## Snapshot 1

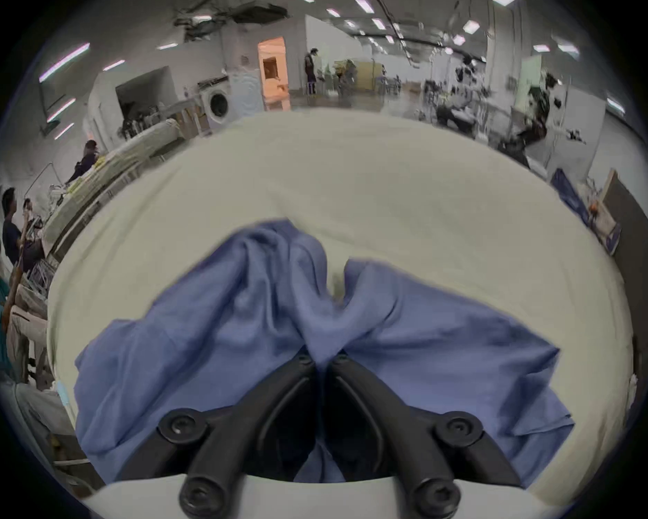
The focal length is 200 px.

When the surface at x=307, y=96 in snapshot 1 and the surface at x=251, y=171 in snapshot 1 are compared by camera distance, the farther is the surface at x=307, y=96 in snapshot 1.
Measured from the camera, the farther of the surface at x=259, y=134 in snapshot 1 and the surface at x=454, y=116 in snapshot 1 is the surface at x=454, y=116 in snapshot 1.
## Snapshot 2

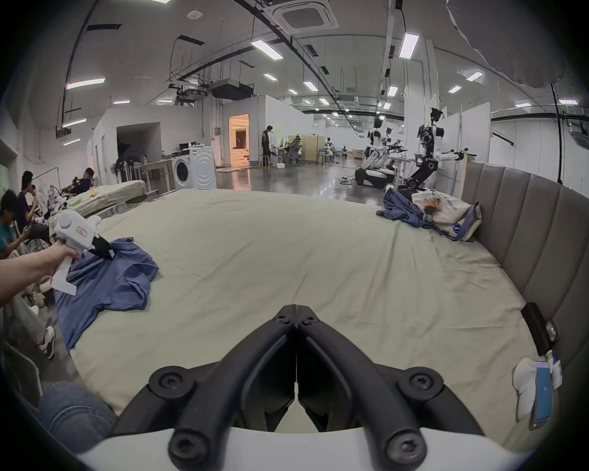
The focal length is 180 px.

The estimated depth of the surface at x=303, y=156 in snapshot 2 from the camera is 264.9 in.
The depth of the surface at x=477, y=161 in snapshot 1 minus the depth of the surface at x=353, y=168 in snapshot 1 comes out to 4.8 in.
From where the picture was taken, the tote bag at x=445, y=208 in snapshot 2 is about 24.8 in away.
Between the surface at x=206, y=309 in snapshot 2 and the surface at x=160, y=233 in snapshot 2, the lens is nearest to the surface at x=206, y=309 in snapshot 2.
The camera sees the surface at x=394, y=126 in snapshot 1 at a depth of 18.7 in.
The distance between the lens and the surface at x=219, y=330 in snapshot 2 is 10.2 in.
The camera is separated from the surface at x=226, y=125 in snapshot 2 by 253.1 in.
